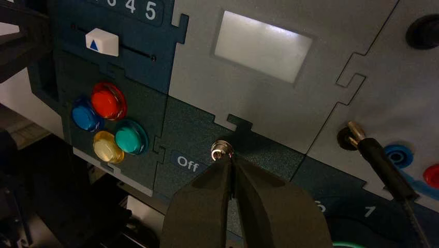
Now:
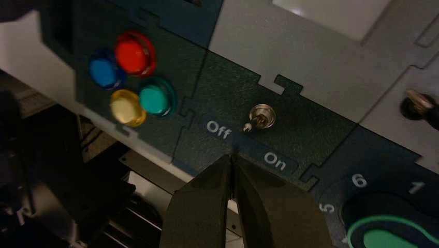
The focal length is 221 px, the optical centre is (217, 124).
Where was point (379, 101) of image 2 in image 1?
[319, 134]
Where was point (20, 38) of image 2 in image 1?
[21, 84]
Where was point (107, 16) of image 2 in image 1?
[83, 70]
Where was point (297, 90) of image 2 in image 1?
[248, 127]
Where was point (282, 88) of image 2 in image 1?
[235, 125]
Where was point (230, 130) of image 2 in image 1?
[197, 164]
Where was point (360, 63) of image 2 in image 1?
[296, 102]
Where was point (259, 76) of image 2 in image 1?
[214, 116]
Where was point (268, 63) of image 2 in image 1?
[219, 104]
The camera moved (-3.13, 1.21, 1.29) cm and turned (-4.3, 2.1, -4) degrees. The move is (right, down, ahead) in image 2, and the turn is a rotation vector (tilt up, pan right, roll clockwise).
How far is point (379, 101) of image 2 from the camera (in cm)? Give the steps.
Match in image 1: (319, 134)
Lens distortion: small
Corrected for the turn = (319, 134) rotated by (4.3, -2.1, 4) degrees = (309, 124)
Disparity in x = 309 - 379 = -70 px
Pixels from centre = 309 - 217 = 92 px
Depth = (focal length · move right - pixels from centre · move ahead) / disparity = (221 · (-3.13) - 92 · 1.29) / (-70) = (-691.73 - 118.68) / (-70) = -810.41 / (-70) = 11.6 cm
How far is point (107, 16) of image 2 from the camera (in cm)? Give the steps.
Match in image 1: (83, 70)
Lens distortion: small
Corrected for the turn = (83, 70) rotated by (4.3, -2.1, 4) degrees = (73, 41)
Disparity in x = 73 - 107 = -34 px
Pixels from centre = 73 - 217 = -144 px
Depth = (focal length · move right - pixels from centre · move ahead) / disparity = (221 · (-3.13) - (-144) · 1.29) / (-34) = (-691.73 - (-185.76)) / (-34) = -505.97 / (-34) = 14.9 cm
